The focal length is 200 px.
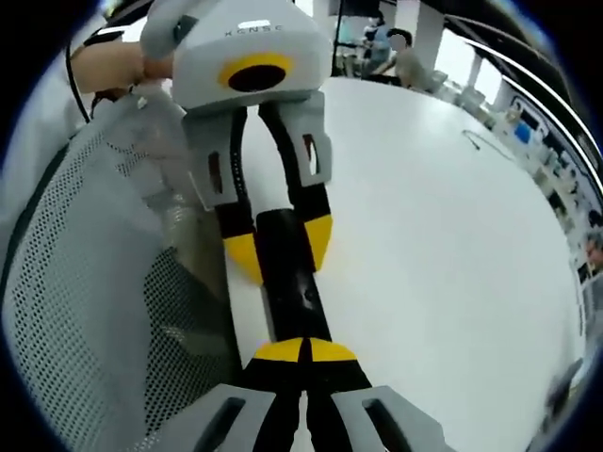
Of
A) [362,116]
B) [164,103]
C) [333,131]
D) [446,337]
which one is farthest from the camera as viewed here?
[362,116]

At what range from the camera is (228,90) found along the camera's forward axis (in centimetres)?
6.4

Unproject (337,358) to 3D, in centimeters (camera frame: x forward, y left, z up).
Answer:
(7.8, -1.6, -5.2)

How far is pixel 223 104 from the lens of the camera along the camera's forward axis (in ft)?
0.258

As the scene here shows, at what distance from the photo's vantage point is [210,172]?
0.107 m

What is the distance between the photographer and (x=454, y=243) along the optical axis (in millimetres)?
187

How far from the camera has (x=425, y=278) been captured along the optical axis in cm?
16.5

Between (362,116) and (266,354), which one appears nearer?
(266,354)

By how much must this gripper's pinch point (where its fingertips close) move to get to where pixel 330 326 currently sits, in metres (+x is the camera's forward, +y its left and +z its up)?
(0.017, -0.010, -0.010)

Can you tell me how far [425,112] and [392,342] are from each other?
64.1 cm

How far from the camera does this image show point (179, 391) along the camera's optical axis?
109 mm

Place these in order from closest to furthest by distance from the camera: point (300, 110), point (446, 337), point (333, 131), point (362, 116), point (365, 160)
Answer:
point (300, 110)
point (446, 337)
point (365, 160)
point (333, 131)
point (362, 116)

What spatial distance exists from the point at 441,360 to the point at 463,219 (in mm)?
186

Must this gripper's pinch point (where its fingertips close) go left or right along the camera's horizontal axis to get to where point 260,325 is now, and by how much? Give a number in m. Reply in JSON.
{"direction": "left", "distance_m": 0.044}

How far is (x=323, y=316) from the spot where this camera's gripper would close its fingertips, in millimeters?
11

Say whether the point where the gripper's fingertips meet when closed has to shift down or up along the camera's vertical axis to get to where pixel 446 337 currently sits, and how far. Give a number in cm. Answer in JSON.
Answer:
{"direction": "down", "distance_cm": 3.4}

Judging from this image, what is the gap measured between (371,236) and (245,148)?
0.213 m

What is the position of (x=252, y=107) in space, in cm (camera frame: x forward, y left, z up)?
(34.7, 10.9, 28.8)

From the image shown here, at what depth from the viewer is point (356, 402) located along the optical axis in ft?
0.149

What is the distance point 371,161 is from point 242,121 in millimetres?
199

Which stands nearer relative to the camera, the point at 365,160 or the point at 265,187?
the point at 265,187

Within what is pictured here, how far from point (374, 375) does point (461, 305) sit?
116mm

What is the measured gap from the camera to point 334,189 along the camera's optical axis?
21.8 centimetres

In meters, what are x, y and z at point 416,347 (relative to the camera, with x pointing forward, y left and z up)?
(0.132, -0.097, -0.091)

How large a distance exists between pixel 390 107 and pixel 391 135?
0.623 feet

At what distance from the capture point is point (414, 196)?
22.1 centimetres

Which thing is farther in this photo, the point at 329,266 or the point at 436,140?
the point at 436,140
